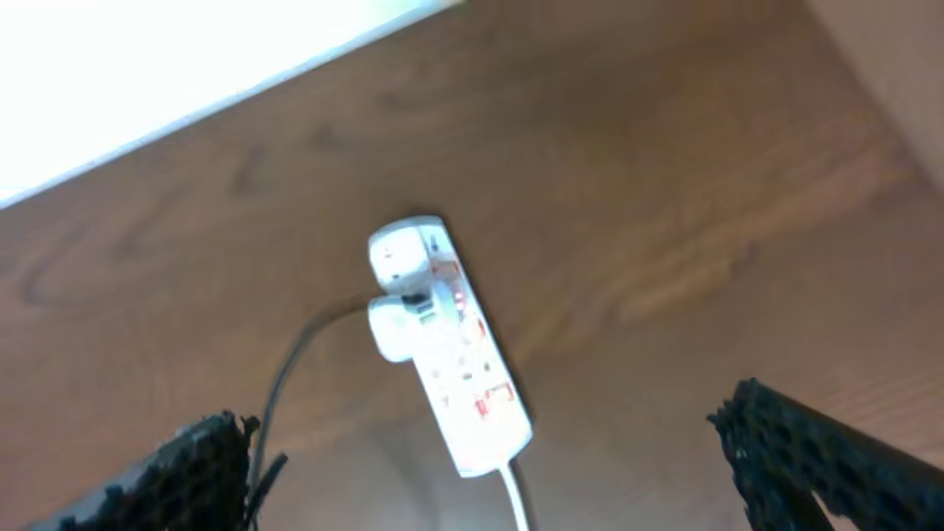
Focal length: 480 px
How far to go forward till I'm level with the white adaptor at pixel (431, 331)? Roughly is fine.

24 centimetres

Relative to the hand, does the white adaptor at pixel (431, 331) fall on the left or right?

left

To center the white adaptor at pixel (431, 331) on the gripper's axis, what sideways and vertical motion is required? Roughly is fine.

left by 3 centimetres / down by 13 centimetres

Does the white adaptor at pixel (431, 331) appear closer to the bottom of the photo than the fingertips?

no

